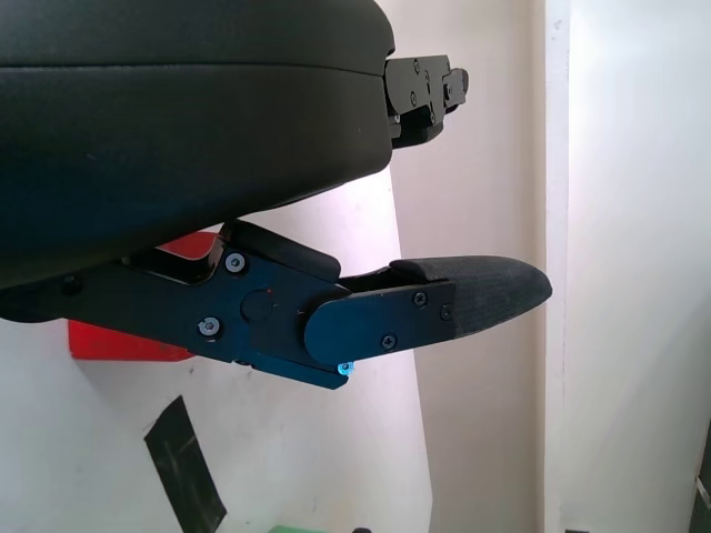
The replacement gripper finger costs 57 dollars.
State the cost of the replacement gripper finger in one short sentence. The replacement gripper finger costs 57 dollars.
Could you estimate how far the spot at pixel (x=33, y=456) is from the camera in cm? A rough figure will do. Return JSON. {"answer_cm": 15}
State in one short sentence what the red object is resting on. The red object is resting on a white surface.
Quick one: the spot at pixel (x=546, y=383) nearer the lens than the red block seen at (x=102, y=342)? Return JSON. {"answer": false}
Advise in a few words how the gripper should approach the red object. Open the fingers and approach slowly.
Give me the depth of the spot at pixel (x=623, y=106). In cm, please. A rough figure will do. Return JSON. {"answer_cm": 52}
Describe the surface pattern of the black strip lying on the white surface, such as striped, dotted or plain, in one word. Plain
